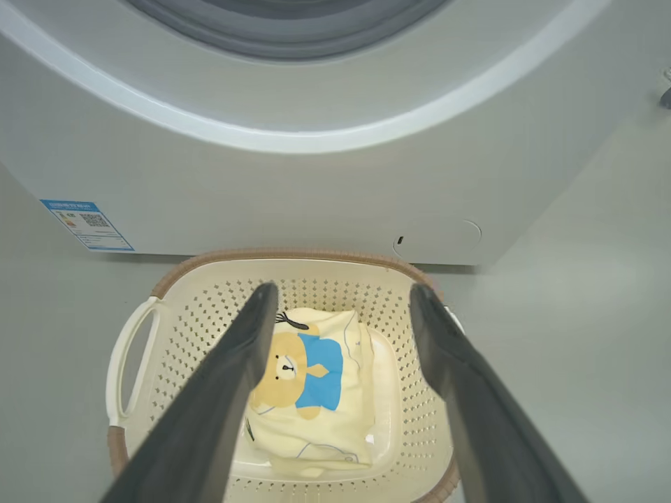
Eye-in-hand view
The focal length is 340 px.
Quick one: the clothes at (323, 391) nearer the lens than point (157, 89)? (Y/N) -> N
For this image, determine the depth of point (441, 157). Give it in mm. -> 317 millimeters
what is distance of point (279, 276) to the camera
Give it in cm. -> 38.7 centimeters
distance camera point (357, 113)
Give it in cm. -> 29.8 centimeters
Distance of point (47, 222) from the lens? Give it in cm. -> 53.1 centimeters
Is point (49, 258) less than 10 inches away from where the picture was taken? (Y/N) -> N
